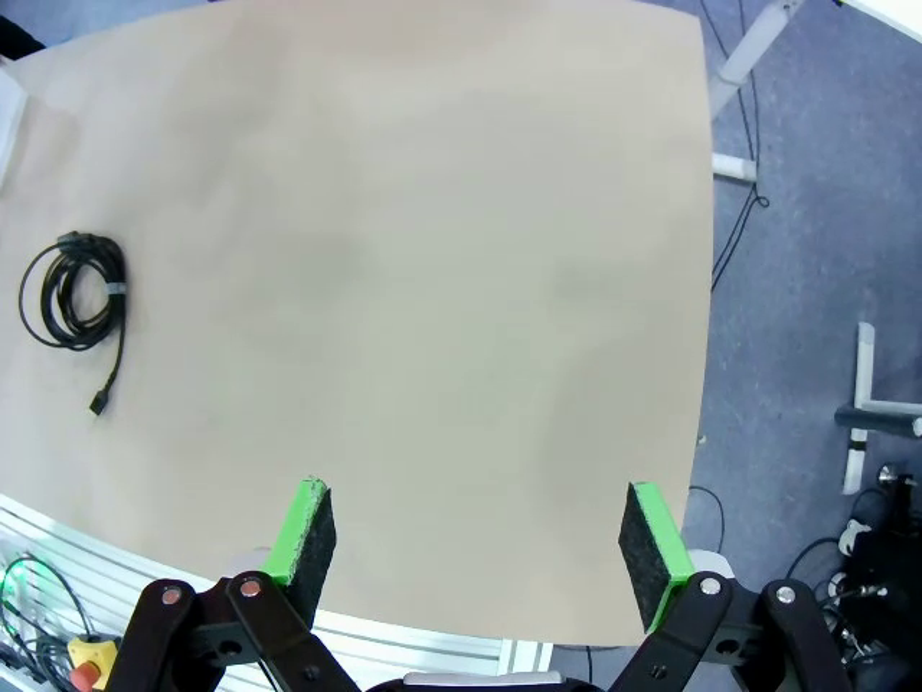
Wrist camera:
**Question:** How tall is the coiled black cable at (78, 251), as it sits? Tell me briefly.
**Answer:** It's 0.035 m tall.

